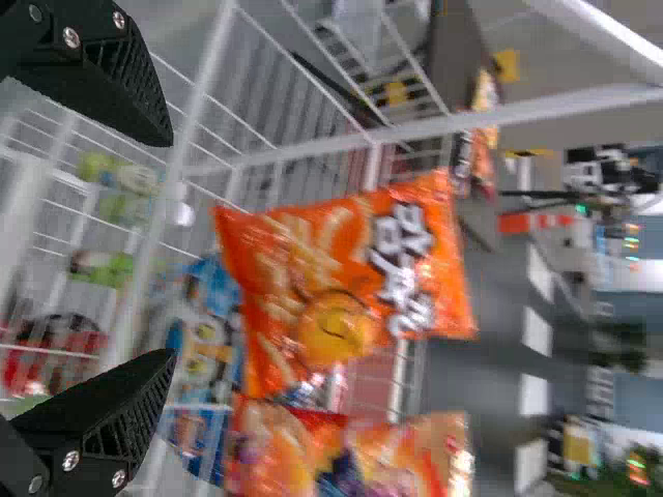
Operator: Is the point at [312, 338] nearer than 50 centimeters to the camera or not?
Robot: Yep
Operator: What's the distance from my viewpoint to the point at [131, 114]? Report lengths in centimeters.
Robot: 12.2
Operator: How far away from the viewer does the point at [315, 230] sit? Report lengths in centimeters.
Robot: 35.5
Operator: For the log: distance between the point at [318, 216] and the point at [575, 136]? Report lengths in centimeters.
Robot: 222.3
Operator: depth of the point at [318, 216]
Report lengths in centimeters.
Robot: 35.9
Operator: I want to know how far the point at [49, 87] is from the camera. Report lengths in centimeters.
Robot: 10.6
